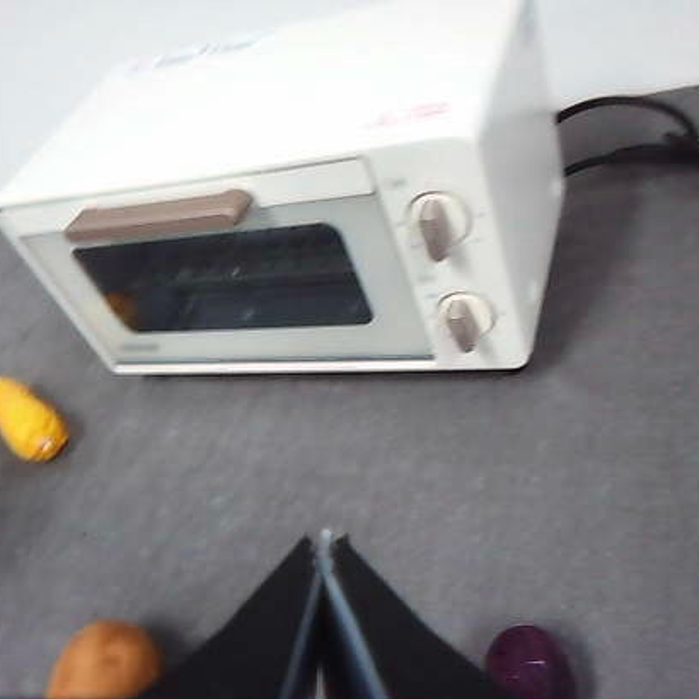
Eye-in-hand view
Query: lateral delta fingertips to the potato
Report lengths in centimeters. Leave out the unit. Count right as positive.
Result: -13
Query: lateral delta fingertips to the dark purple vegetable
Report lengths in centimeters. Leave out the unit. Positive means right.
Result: 10
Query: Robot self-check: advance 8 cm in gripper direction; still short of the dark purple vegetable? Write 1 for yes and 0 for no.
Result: 1
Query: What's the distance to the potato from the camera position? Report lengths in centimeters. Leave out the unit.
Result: 43
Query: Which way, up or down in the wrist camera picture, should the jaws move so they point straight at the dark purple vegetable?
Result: down
